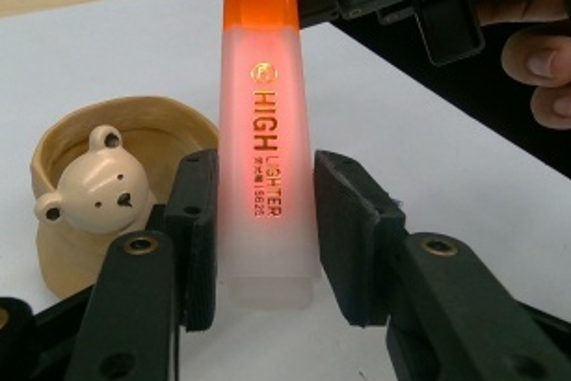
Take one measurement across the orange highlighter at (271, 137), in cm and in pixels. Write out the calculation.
Physical size ≈ 2.2 cm
Endpoints: (221, 142), (308, 135)
Apparent size = √((308 - 221)² + (142 - 135)²) = 87 px
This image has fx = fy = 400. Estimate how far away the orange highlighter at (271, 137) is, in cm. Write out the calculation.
Distance = focal length × physical size / apparent size = 400 × 2.2 / 87 = 10.1 cm
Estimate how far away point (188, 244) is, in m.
0.078
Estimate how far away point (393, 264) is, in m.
0.077
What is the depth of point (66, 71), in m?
0.307
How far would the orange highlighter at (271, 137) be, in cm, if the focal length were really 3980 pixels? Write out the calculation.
Distance = focal length × physical size / apparent size = 3980 × 2.2 / 87 = 100.6 cm
